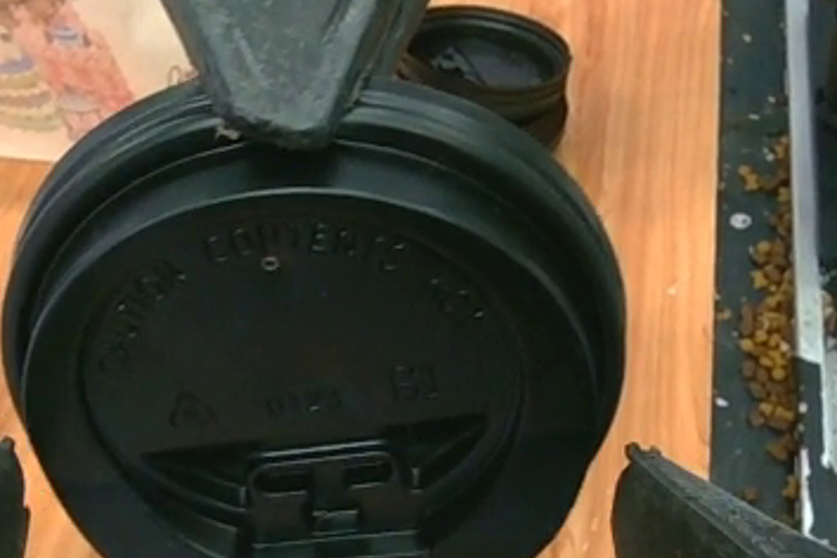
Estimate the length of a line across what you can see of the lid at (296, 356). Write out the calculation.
Physical size: about 8.0 cm
Endpoints: (8, 363), (620, 350)
Size in pixels = sqrt((620 - 8)^2 + (363 - 350)^2) = 612 px
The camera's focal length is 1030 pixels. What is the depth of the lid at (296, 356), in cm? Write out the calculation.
Distance = focal length * physical size / size in pixels = 1030 * 8.0 / 612 = 13.5 cm
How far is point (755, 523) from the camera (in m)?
0.113
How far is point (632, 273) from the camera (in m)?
0.498
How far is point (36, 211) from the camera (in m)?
0.130
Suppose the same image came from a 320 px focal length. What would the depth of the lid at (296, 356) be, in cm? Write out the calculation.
Distance = focal length * physical size / size in pixels = 320 * 8.0 / 612 = 4.2 cm
